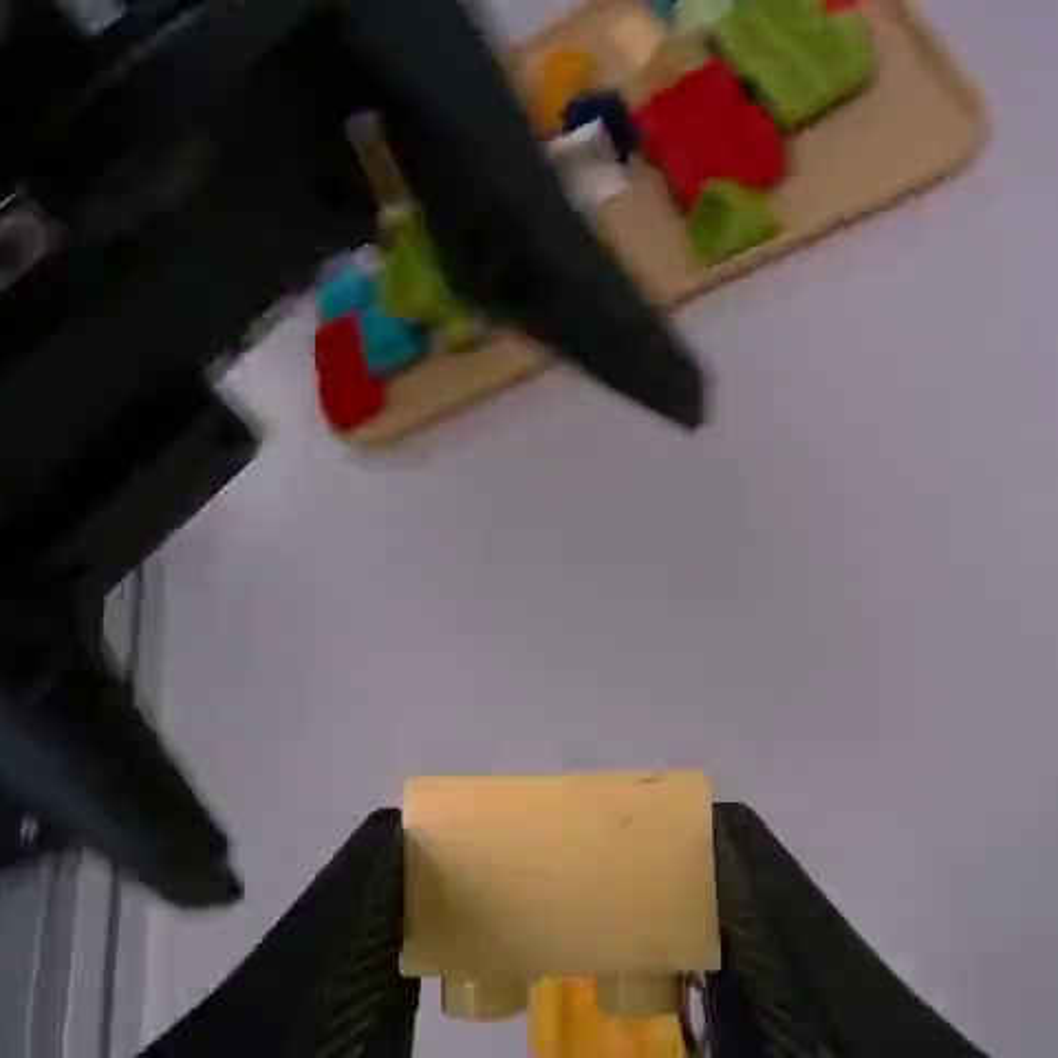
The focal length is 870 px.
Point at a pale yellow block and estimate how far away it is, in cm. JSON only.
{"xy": [565, 876], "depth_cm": 8.5}
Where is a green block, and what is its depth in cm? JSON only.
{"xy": [730, 219], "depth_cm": 42.0}
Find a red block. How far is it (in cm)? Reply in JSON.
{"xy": [349, 391], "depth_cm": 49.4}
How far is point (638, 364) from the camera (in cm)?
13.4
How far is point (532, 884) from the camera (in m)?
0.09
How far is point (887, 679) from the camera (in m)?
0.33
